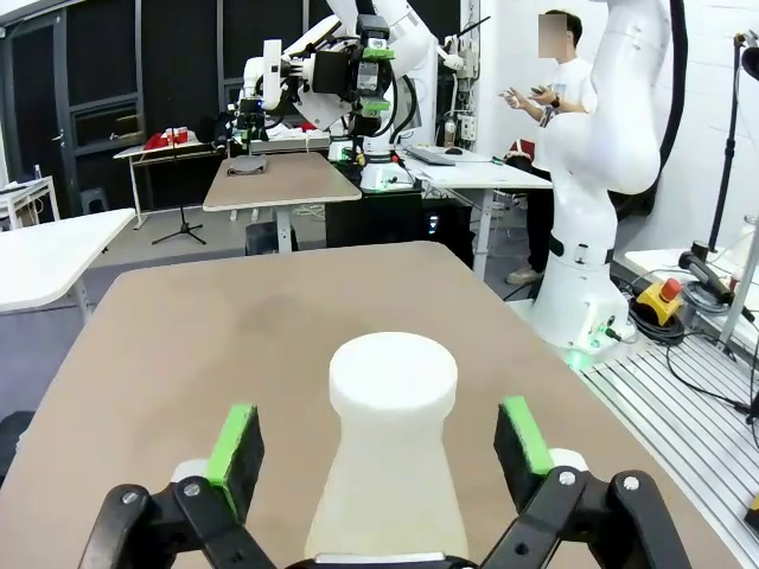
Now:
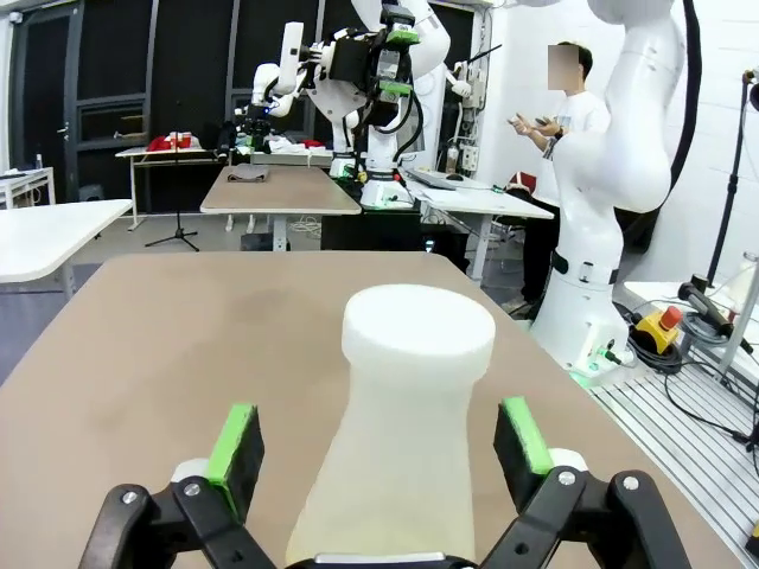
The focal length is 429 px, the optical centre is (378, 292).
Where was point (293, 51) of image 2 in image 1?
[274, 68]
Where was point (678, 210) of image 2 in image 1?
[679, 170]
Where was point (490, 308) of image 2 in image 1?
[488, 298]
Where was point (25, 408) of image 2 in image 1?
[59, 438]
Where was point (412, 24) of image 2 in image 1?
[386, 37]
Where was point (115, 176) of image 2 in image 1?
[115, 177]
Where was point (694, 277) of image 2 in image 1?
[695, 245]
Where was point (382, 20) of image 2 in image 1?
[358, 32]
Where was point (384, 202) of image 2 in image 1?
[384, 184]
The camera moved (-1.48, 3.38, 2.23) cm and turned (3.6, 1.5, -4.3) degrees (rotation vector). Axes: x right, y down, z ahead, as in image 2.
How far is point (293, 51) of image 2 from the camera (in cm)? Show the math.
In image 1: (274, 68)
Lens distortion: too large to triangulate
Depth ≈ 43.8 cm
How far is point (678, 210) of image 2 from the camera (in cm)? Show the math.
In image 1: (679, 170)
Lens distortion: too large to triangulate
Depth ≈ 224.2 cm
